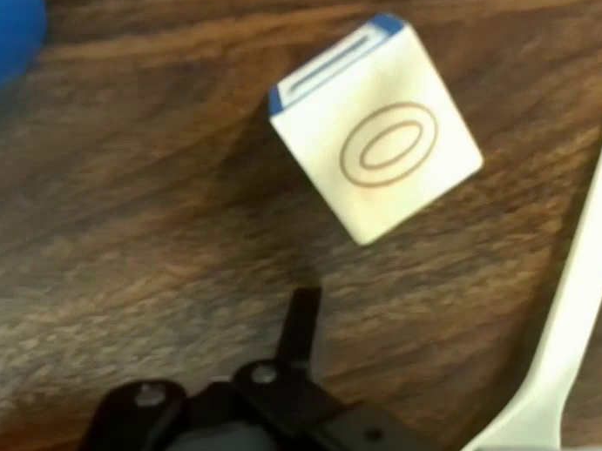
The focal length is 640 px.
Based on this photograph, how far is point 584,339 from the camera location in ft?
0.555

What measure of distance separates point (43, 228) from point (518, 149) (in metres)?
0.110

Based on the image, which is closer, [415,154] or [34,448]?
[415,154]

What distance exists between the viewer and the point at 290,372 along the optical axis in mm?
116

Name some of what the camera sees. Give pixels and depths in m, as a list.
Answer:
- spoon (590, 257): 0.160 m

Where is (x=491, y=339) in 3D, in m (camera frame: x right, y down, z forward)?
(0.053, 0.032, 0.172)

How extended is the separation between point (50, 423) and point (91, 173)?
0.219 ft

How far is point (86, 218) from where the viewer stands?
0.483ft

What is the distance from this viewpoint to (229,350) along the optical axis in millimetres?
164

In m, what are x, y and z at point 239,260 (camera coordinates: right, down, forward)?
(-0.014, 0.008, 0.155)

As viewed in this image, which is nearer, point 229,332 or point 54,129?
point 54,129

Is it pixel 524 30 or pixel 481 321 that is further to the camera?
pixel 481 321

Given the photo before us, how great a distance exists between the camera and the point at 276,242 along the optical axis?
0.154m

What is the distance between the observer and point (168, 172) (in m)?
0.145

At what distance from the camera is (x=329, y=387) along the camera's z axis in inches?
6.78

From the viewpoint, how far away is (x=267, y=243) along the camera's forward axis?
154mm

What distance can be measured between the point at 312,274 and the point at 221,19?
6.3 cm

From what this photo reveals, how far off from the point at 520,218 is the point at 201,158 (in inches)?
3.13
